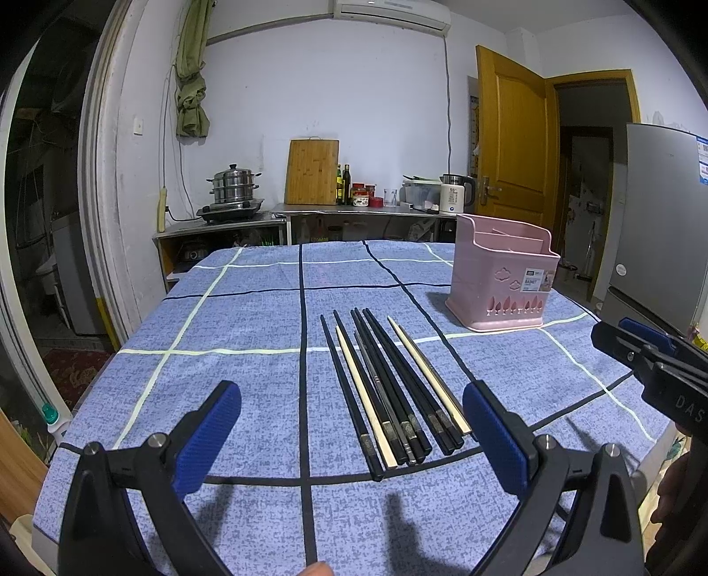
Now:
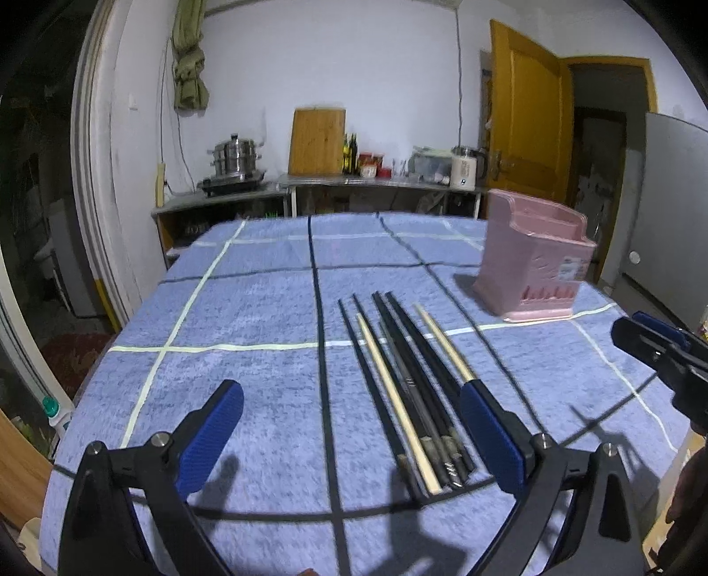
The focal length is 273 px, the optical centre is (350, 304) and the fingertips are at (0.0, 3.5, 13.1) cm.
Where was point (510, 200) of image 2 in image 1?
[473, 220]
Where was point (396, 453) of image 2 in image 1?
[360, 434]
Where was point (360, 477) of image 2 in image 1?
[327, 451]
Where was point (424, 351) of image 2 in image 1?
[392, 355]
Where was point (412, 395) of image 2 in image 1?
[377, 389]
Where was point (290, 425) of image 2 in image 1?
[272, 410]
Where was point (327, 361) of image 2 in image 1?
[307, 363]
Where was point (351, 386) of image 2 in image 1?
[325, 382]
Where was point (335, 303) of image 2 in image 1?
[317, 317]
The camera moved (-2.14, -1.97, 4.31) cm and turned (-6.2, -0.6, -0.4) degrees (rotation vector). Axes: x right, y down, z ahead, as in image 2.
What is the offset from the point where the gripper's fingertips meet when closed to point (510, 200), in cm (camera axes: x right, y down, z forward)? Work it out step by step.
Same point in image 1: (473, 220)
Lens distortion: too large to triangulate
Depth: about 24.9 cm
Right of the camera: about 17.9 cm
Down from the camera: about -11.6 cm
Offset = (right, down, depth) - fingertips = (17.9, -11.6, 24.9) - (0.0, 3.5, 13.1) = (17.9, -15.1, 11.8) cm
Between the fingers? no
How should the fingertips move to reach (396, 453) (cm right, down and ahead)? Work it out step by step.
Same point in image 1: (360, 434)
Lens distortion: too large to triangulate
Depth: about 15.8 cm
Right of the camera: about 3.1 cm
Down from the camera: about 9.8 cm
Offset = (right, down, depth) - fingertips = (3.1, 9.8, 15.8) - (0.0, 3.5, 13.1) = (3.1, 6.3, 2.7) cm
Between the fingers? no
